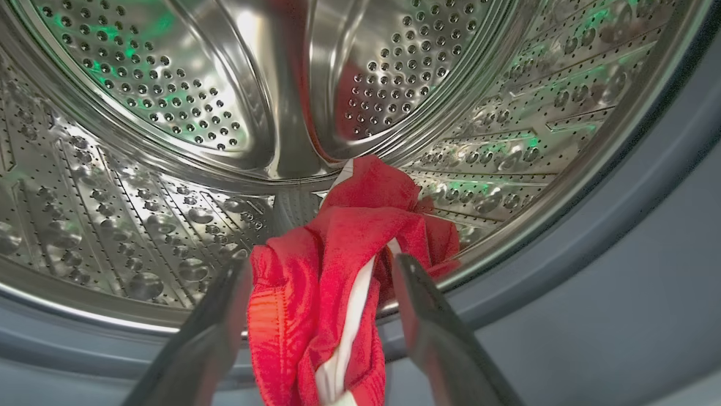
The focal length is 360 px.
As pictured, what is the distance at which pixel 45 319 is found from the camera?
16.1 centimetres

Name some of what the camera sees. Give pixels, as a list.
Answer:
- steel perforated drum (143, 72)

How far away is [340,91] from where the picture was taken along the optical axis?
1.235 feet

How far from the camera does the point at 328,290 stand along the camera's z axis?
136 mm

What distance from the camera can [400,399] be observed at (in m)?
0.146

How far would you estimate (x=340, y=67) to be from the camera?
362 mm

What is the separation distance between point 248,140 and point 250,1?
13.5 cm

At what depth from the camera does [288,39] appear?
0.337 m

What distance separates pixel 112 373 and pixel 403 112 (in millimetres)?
330

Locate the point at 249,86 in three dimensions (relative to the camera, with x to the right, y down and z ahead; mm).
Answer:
(-115, -122, 362)

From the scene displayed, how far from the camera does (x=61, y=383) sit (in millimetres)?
146

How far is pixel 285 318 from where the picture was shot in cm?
13.3

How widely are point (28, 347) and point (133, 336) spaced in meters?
0.045

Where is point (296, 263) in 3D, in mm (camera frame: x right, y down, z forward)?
(-25, 24, 138)
